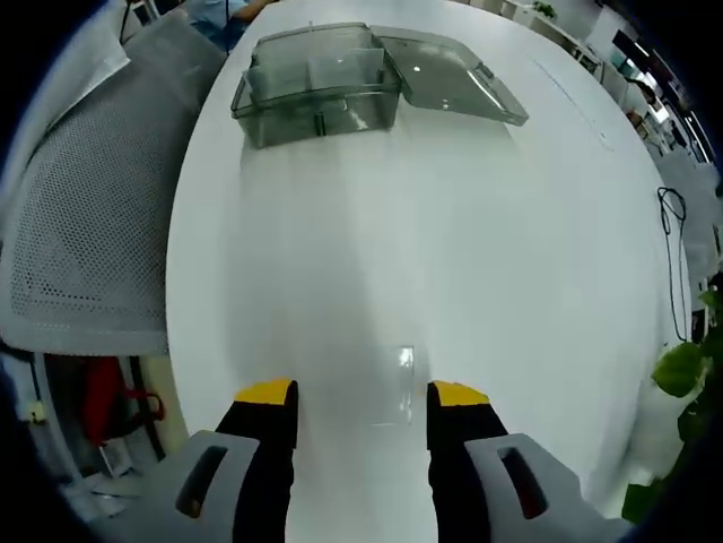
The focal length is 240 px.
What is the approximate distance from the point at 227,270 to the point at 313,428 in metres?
0.111

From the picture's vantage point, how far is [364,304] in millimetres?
133

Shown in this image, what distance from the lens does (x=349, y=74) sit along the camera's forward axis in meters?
0.178

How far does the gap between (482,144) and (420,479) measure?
0.837ft

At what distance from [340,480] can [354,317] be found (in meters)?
0.108

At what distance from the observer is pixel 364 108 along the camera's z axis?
0.432 ft

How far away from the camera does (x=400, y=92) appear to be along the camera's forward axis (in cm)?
11.9

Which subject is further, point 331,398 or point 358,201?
point 358,201

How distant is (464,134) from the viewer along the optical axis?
162mm

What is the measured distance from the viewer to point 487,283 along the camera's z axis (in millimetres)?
136

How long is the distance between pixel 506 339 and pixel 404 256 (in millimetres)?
85

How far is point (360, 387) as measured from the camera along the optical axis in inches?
4.86

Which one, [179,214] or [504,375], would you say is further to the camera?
[179,214]

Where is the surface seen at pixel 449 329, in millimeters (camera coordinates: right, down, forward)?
(51, 31, 130)

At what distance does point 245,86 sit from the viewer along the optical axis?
0.405 ft

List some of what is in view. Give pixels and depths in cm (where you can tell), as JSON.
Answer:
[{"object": "table", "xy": [340, 250], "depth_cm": 13.9}, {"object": "short clear divider", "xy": [406, 386]}]

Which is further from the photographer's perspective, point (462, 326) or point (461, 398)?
point (462, 326)

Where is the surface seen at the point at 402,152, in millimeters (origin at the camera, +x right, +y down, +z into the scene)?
(30, -91, 156)
